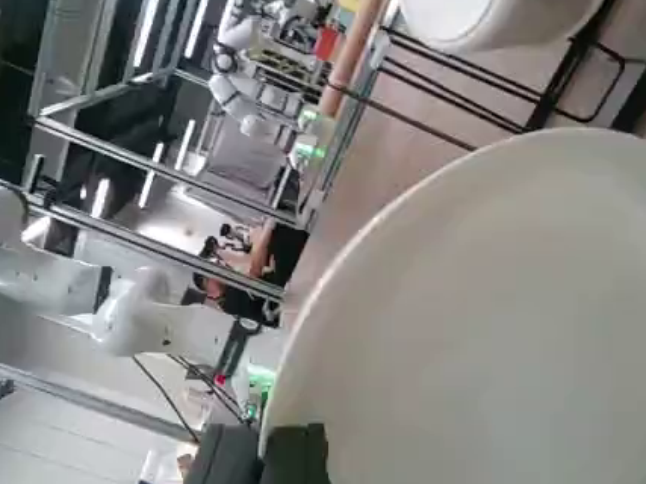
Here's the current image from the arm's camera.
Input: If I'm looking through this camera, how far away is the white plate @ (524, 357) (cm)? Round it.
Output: 19
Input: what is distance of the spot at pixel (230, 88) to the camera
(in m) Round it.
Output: 2.88
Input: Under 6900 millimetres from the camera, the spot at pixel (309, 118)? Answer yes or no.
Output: yes
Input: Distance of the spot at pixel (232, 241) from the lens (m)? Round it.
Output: 6.54
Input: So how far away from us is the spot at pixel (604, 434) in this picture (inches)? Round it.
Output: 8
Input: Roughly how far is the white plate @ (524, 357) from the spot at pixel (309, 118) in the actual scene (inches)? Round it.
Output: 137
